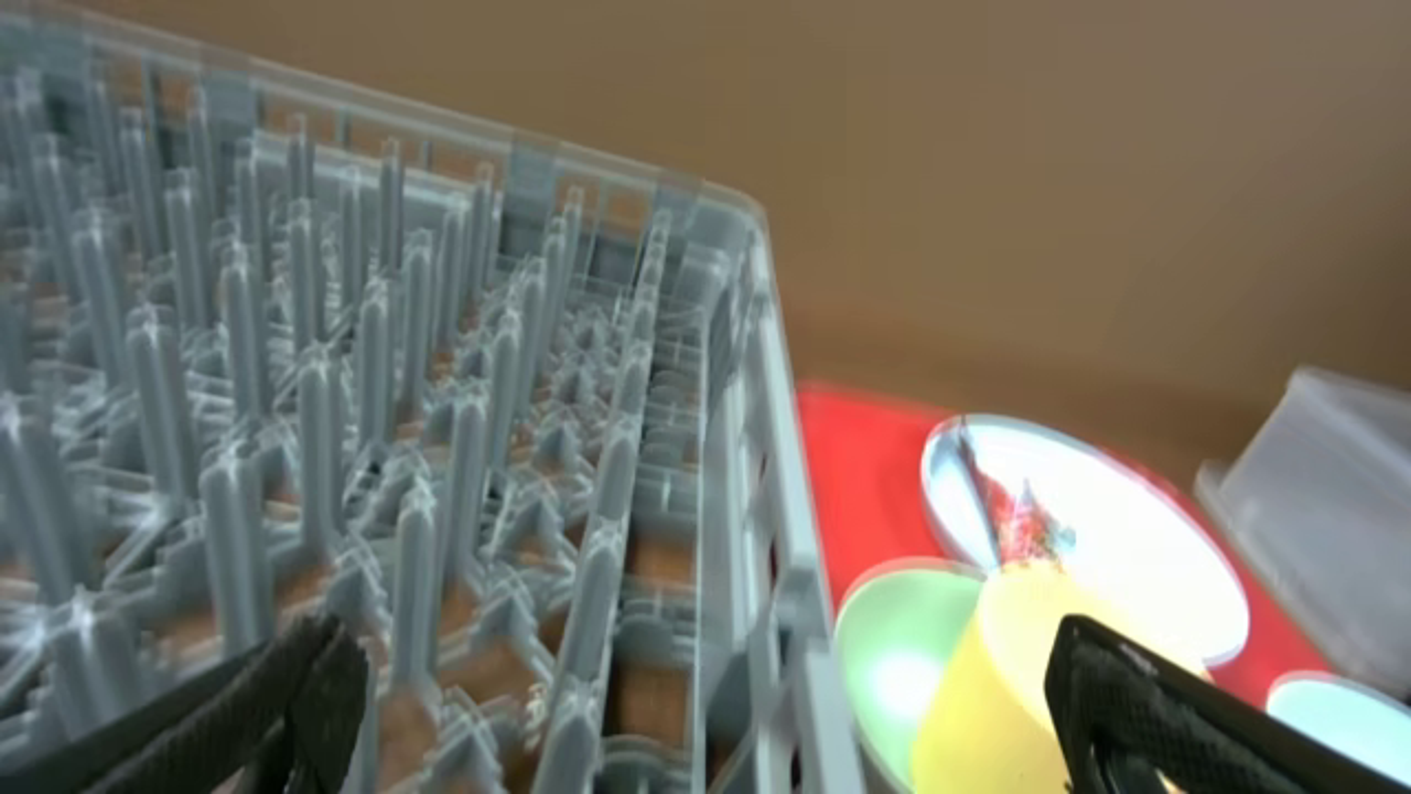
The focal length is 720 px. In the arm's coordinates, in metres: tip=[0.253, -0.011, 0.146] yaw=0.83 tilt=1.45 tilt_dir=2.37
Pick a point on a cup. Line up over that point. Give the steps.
Cup: pixel (995, 684)
Where the gripper would land: below the picture
Offset right in the picture ~ 0.111 m
Offset up in the picture ~ 0.069 m
Picture right, in the arm's axes = (cos(yaw), sin(yaw)) = (cos(0.83), sin(0.83)) = (0.675, 0.738)
Picture up, in the arm's axes = (-sin(yaw), cos(yaw)) = (-0.738, 0.675)
Move = offset right * picture right + offset up * picture up = 0.111 * (0.675, 0.738) + 0.069 * (-0.738, 0.675) = (0.024, 0.128) m
Goal = tip + move = (0.253, -0.011) + (0.024, 0.128) = (0.277, 0.117) m
Length of the move = sqrt(0.024**2 + 0.128**2) = 0.130 m
Lined up before moving (within 0.02 m)? 0.130 >= 0.02, so no
